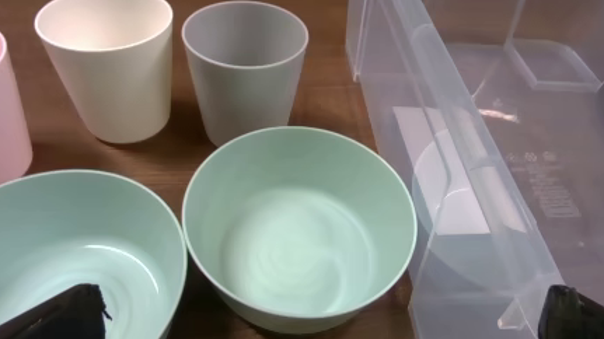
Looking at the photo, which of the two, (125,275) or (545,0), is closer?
(125,275)

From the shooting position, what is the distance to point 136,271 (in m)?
0.251

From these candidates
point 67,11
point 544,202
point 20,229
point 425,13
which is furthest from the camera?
point 544,202

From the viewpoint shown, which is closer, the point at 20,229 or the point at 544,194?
the point at 20,229

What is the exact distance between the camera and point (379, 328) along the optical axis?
24.3 centimetres

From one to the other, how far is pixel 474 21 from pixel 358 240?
0.277 m

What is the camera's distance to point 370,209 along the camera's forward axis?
272 millimetres

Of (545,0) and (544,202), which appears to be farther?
(545,0)

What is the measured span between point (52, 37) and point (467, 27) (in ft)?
1.163

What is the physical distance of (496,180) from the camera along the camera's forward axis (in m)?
0.138

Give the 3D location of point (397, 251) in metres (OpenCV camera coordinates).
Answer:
(0.051, 0.043, 0.242)

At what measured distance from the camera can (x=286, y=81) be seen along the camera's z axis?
0.268 metres

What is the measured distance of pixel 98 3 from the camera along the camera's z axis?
0.299m

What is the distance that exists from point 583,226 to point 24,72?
1.401 feet

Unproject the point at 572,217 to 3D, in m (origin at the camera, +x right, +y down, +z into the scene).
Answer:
(0.186, 0.033, 0.303)

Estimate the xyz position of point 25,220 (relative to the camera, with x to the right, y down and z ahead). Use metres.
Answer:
(-0.141, 0.026, 0.240)

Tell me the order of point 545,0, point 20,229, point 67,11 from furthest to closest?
1. point 545,0
2. point 67,11
3. point 20,229

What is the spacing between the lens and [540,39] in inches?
17.80

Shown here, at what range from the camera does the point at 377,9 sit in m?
0.290

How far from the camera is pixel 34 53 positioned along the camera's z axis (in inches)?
14.90

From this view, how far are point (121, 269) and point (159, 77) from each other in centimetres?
11.7

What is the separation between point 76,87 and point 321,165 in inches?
6.05

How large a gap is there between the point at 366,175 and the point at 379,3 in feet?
0.355
